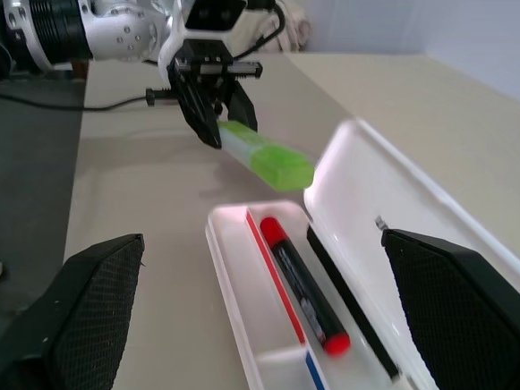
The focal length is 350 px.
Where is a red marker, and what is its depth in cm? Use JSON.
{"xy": [328, 328], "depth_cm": 22.1}
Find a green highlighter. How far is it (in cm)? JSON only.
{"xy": [282, 167], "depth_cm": 22.7}
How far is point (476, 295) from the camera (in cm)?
6.4
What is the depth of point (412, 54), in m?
0.878
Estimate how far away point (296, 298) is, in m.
0.247
